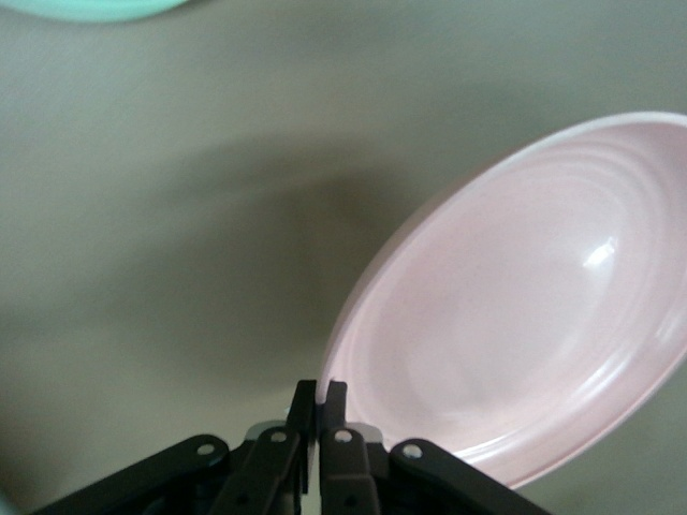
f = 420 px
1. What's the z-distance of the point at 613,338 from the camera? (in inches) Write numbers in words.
eight inches
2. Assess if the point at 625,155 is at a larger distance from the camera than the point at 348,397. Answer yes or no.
no
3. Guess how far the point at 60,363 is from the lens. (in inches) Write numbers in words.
eleven inches
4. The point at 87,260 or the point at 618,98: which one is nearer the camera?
the point at 87,260
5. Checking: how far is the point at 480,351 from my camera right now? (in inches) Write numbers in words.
eight inches
